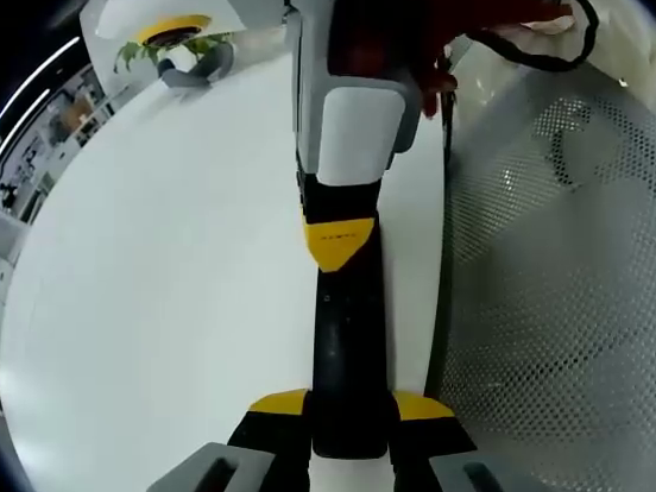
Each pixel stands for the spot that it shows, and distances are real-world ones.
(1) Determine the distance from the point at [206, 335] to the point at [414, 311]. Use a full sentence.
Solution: The distance separating the point at [206, 335] and the point at [414, 311] is roughly 132 millimeters.
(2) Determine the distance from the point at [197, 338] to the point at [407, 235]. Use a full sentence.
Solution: The distance separating the point at [197, 338] and the point at [407, 235] is roughly 157 millimeters.
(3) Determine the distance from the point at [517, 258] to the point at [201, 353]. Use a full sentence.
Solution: The distance separating the point at [517, 258] and the point at [201, 353] is roughly 206 millimeters.
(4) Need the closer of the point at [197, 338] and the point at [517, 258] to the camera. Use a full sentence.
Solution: Measured from the camera, the closer of the point at [197, 338] and the point at [517, 258] is the point at [517, 258].
